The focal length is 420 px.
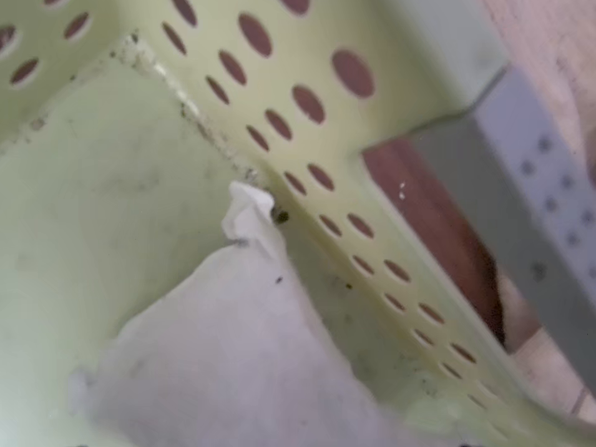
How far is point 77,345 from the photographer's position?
11.5cm

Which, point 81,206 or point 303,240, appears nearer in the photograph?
point 81,206

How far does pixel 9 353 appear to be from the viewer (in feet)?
0.35

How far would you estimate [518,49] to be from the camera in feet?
0.53

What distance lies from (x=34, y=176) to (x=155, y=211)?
3.4cm

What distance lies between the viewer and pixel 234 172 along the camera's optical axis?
13.3 cm

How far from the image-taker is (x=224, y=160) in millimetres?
129

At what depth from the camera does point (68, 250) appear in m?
0.11

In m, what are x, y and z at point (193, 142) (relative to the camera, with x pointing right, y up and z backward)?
(-0.032, 0.023, -0.125)

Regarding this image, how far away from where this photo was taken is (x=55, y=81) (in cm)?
10.5

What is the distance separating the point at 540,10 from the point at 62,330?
0.19 metres

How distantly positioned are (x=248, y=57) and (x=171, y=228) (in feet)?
0.20

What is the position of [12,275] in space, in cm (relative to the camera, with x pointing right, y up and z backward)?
(-7.9, -1.4, -10.7)

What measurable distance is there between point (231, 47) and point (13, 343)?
0.10 metres

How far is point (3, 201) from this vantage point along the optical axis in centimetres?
10.6

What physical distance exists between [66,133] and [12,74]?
0.087 ft

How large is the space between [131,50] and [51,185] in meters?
0.04

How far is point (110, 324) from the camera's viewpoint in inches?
4.65

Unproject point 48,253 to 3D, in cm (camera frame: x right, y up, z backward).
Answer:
(-7.0, -0.8, -11.1)
